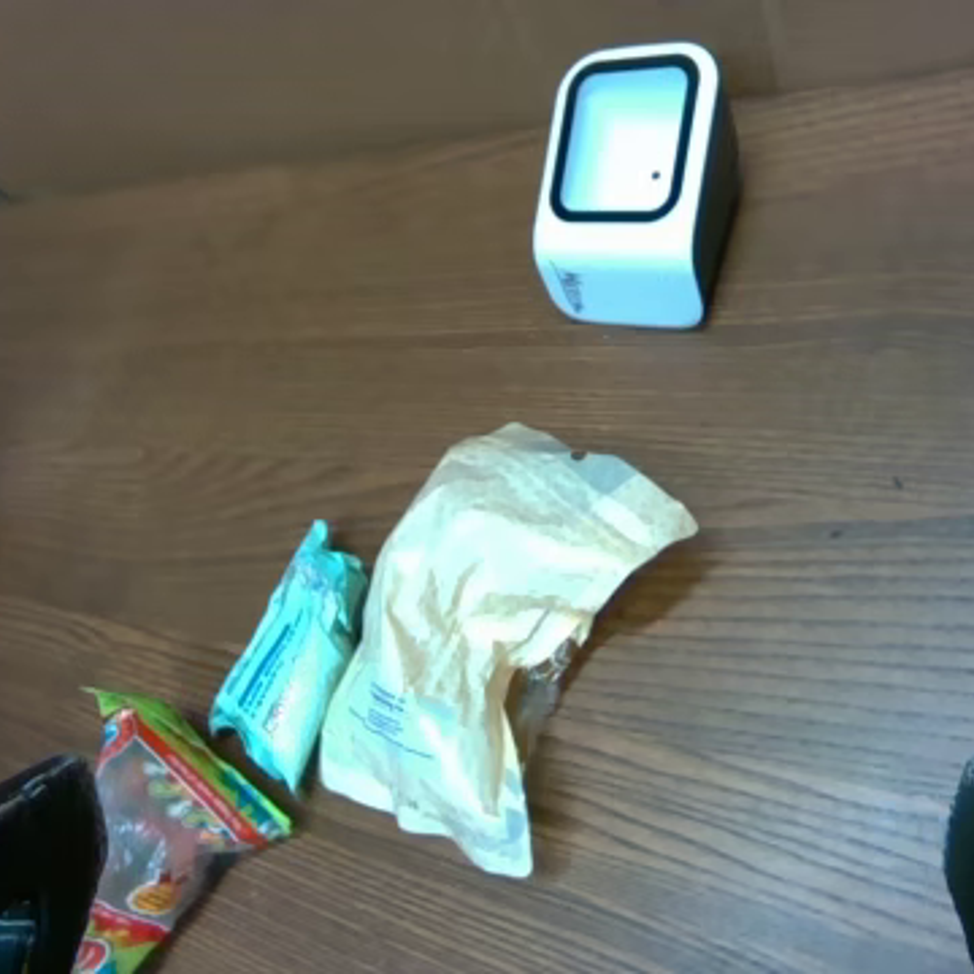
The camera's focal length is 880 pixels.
Prompt: To touch the packet at (x=537, y=518) and then the blue wrapper, should the gripper travel to the left or right?
Response: Left

Prompt: After a horizontal flip of the picture, would the blue wrapper sit further to the left or right than the packet at (x=537, y=518)?
Response: Right

Prompt: Sorting by position in the frame with the lowest in the image listed first, which of the blue wrapper or the packet at (x=537, y=518) comes first?
Response: The blue wrapper

